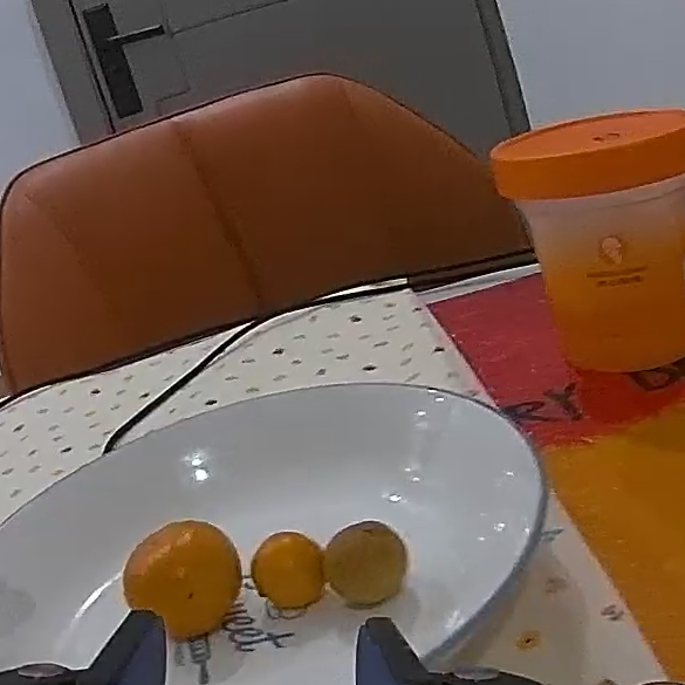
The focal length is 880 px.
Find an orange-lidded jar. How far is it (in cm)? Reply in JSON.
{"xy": [598, 187], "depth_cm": 33.6}
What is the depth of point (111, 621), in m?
0.31
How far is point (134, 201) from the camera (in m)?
0.74
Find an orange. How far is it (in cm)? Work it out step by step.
Pixel: (183, 573)
Edges: (140, 542), (230, 610)
Size in pixels = sqrt((230 - 140)^2 + (610 - 542)^2) = 113 px
Physical size ≈ 3.6 cm
Depth = focal length * physical size / size in pixels = 880 * 3.6 / 113 = 28.0 cm
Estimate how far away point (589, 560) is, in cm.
26.0
